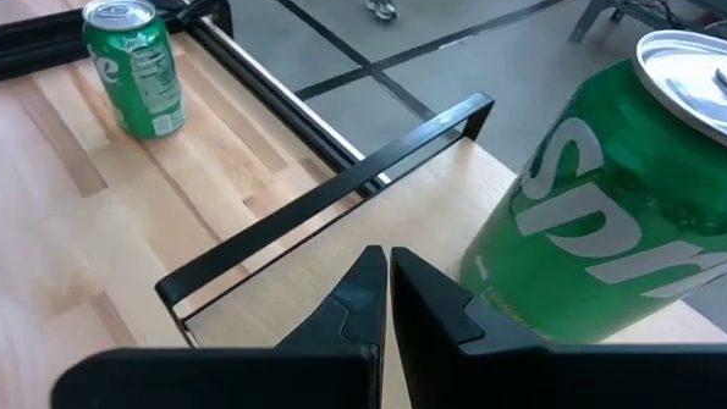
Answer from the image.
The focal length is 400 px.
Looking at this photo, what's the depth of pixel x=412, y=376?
Approximately 8.5 cm
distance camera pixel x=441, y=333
Approximately 6.4 cm
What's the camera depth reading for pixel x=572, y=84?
Approximately 218.7 cm
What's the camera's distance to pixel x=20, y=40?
Approximately 45.6 cm
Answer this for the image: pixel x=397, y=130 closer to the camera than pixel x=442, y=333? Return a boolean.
False
